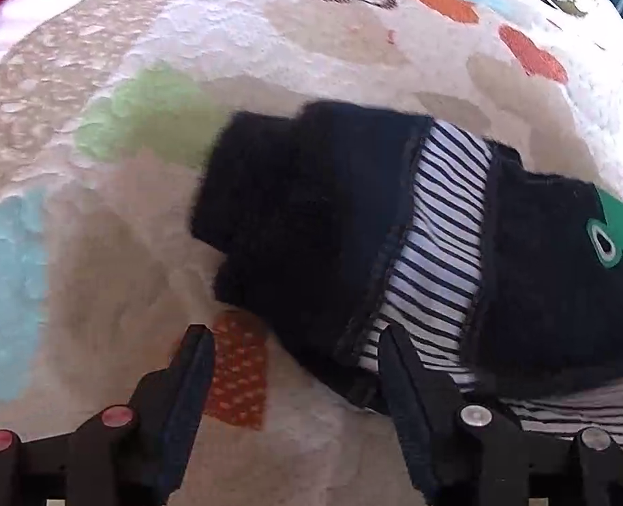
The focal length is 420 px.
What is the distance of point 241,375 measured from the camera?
6.03 inches

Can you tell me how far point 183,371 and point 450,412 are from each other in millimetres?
61

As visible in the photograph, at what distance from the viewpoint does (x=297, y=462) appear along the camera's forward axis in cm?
14.1

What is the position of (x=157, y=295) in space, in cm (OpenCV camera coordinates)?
(-6.2, 1.8, 16.0)

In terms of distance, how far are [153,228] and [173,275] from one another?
2.6 centimetres

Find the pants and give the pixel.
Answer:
(435, 237)

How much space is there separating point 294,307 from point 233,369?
3.4cm

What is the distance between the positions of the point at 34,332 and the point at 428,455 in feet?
0.481

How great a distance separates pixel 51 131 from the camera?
7.53 inches

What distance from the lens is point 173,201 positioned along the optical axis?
185 millimetres

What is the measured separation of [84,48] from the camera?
0.761 ft

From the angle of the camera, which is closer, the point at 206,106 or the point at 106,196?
the point at 106,196

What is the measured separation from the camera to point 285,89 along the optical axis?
244mm

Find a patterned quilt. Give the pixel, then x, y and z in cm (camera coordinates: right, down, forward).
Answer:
(82, 189), at (-10.8, -2.9, 17.5)

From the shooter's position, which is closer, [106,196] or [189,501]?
[189,501]

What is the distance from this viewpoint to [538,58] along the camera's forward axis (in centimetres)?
35.6

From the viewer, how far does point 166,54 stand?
9.49 inches

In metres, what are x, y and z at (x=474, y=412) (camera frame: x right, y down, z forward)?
(0.033, 0.033, 0.077)

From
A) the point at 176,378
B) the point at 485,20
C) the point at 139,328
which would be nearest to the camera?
the point at 176,378
